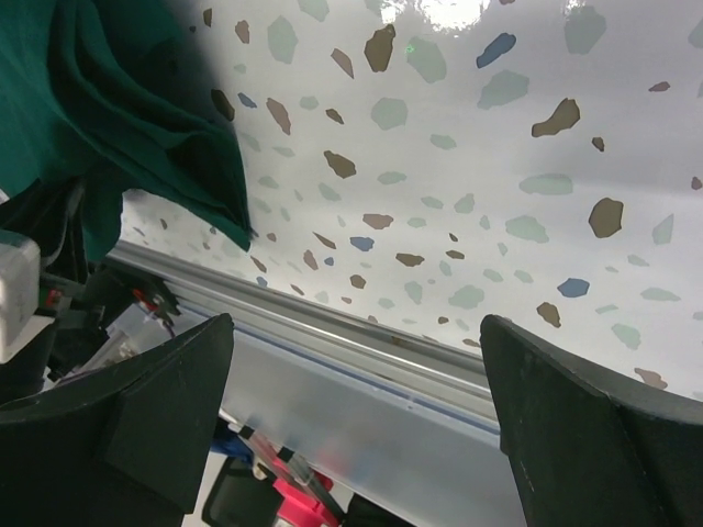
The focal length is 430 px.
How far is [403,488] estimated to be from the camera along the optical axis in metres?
0.629

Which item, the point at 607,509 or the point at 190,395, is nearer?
the point at 607,509

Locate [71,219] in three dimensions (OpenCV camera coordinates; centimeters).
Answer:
(-18.2, -3.2, 27.0)

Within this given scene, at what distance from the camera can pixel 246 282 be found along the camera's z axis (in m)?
0.405

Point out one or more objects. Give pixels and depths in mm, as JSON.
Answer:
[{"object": "pack", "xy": [121, 99], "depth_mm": 219}]

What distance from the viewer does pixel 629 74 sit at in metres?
0.135

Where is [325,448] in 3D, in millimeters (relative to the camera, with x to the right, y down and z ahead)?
(-56, 289, 698)

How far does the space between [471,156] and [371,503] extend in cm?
101.8

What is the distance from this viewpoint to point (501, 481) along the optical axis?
0.423 metres

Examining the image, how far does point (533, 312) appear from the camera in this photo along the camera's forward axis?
9.27 inches

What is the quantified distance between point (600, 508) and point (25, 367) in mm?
262

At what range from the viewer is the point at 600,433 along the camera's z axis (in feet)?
0.247

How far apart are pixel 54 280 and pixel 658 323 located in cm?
29.5

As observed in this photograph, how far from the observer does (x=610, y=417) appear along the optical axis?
0.072m

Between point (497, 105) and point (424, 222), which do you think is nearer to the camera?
point (497, 105)

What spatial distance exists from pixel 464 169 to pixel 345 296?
16.1cm

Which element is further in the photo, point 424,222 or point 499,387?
point 424,222

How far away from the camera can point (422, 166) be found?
0.202 meters
